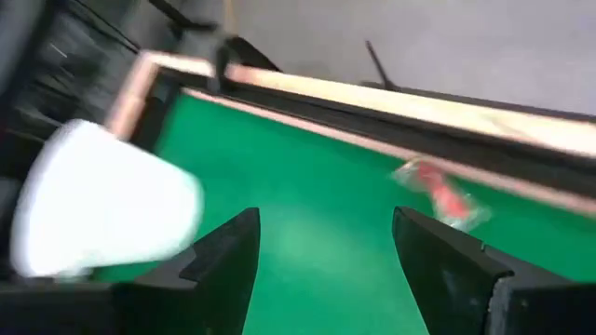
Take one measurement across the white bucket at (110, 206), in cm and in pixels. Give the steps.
Actual span ≈ 13.4 cm
Opposite edges: (77, 272), (139, 150)
Apparent span = √((139 - 77)² + (272 - 150)²) = 137 px
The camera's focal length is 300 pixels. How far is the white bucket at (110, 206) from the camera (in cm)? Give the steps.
Depth = focal length · actual span / apparent span = 300 · 13.4 / 137 = 29.3 cm
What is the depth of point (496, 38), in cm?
106.1
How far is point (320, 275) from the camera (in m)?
0.247
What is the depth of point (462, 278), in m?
0.068
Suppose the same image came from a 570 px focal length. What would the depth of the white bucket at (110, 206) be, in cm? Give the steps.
Depth = focal length · actual span / apparent span = 570 · 13.4 / 137 = 55.8 cm
